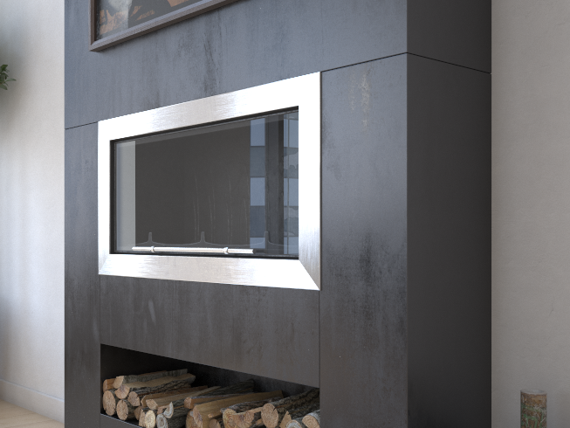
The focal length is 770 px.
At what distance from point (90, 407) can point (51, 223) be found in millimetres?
1164

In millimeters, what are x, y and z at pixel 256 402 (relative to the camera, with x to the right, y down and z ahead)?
(-81, 529, 2160)

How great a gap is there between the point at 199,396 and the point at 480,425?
86cm

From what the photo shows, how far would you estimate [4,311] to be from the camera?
12.5ft

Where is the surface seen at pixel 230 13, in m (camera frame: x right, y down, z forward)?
(-0.15, -0.53, 2.07)

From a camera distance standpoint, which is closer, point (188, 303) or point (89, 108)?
point (188, 303)

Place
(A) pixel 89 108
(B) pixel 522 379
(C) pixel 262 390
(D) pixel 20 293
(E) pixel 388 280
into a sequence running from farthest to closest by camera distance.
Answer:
1. (D) pixel 20 293
2. (A) pixel 89 108
3. (C) pixel 262 390
4. (B) pixel 522 379
5. (E) pixel 388 280

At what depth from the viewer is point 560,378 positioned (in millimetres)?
1729

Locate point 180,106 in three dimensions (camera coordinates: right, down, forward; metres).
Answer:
(-0.30, -0.31, 2.22)

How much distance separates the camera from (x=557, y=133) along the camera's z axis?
5.75 ft

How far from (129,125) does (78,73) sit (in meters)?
0.39

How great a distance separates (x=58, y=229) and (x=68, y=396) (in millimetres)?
966

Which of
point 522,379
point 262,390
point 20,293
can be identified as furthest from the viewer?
point 20,293

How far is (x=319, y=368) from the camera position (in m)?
1.81

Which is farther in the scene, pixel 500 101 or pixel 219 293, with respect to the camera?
pixel 219 293

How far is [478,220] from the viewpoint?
5.98 feet

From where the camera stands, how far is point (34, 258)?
3583mm

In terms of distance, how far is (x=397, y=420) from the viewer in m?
1.64

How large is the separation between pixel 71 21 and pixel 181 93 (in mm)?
744

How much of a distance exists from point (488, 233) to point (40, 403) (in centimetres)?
243

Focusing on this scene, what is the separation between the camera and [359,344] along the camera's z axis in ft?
5.66

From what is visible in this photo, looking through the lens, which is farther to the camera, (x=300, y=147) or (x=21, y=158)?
(x=21, y=158)

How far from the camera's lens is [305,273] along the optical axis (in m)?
1.84
